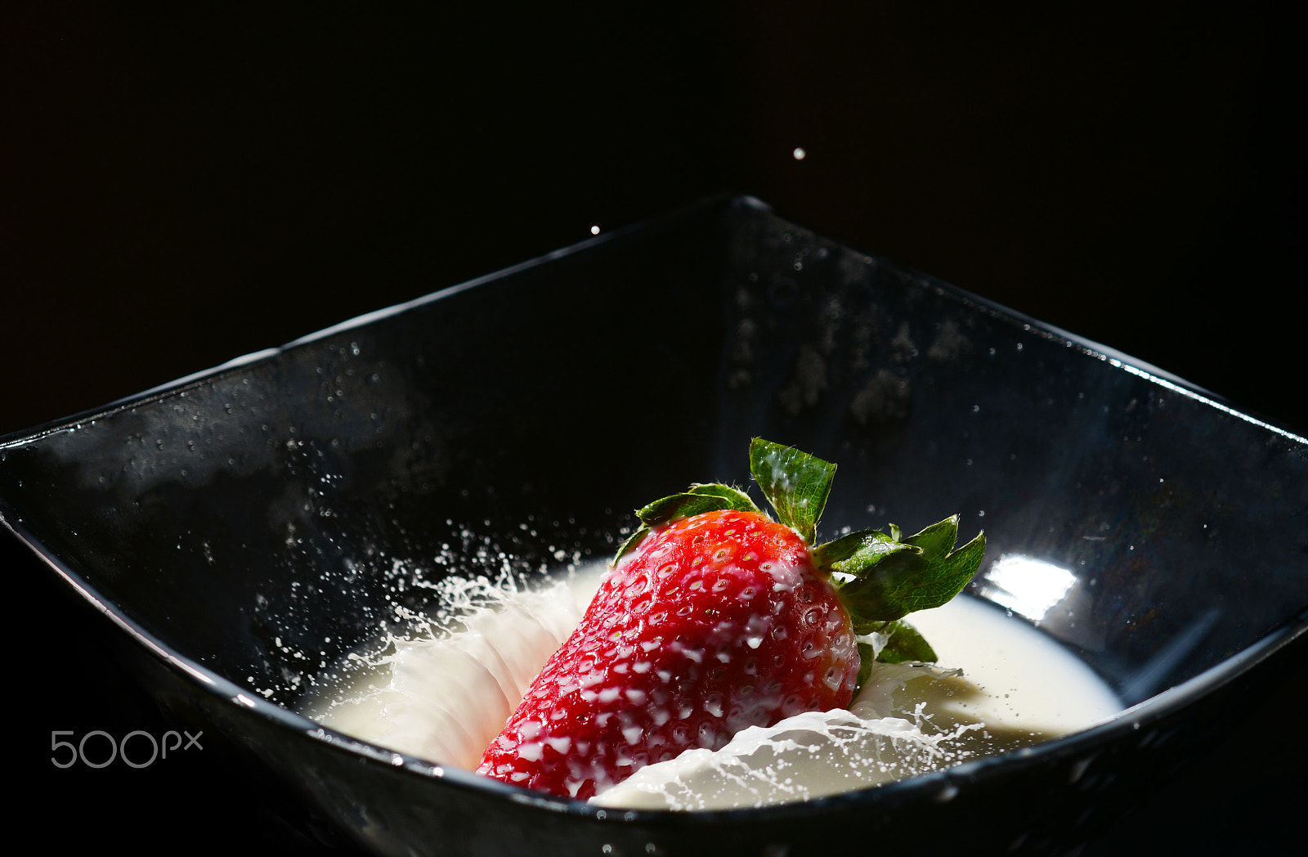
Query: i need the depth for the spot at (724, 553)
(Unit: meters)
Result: around 0.18 meters
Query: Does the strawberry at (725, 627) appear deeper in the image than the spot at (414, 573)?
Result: no
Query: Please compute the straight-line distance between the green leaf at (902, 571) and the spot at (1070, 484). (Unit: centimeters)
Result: around 5 centimeters
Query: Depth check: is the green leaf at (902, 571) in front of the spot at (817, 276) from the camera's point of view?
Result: yes
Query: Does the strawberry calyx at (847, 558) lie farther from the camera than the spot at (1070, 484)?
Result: no
